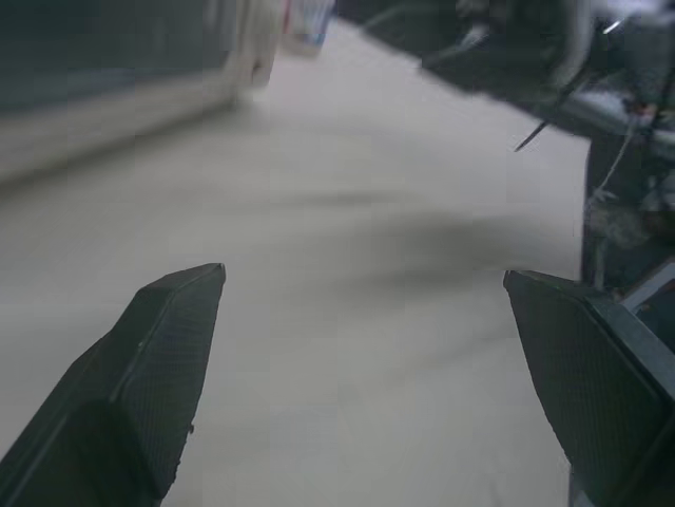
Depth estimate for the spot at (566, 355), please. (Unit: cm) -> 7.5 centimeters
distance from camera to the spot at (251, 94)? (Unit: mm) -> 343 millimeters
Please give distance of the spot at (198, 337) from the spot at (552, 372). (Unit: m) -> 0.069 meters
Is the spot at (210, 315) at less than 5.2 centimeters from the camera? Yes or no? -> no
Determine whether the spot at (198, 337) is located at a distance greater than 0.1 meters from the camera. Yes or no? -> no
